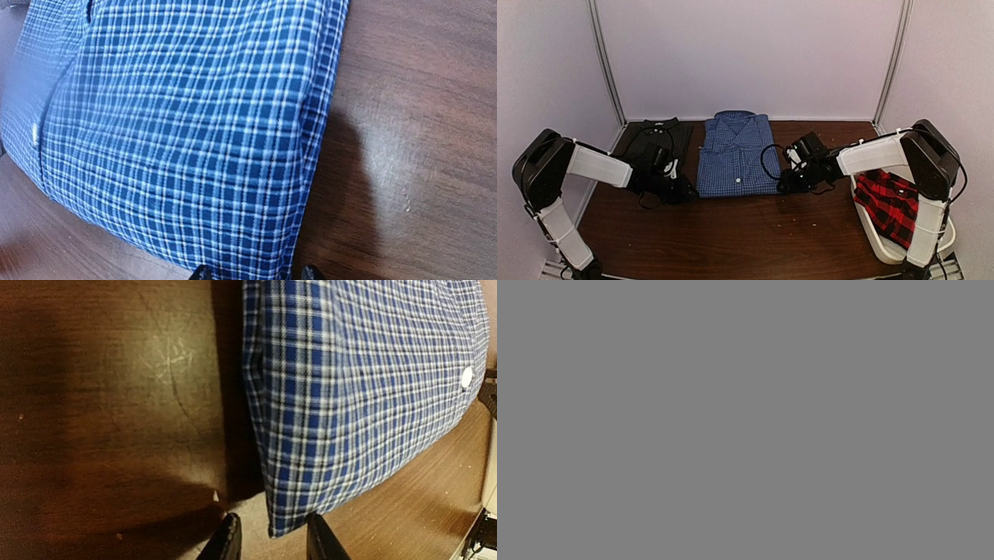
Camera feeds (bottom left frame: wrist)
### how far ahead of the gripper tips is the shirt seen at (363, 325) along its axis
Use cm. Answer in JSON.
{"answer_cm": 3.8}

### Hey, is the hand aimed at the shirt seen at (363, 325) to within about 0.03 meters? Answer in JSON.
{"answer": false}

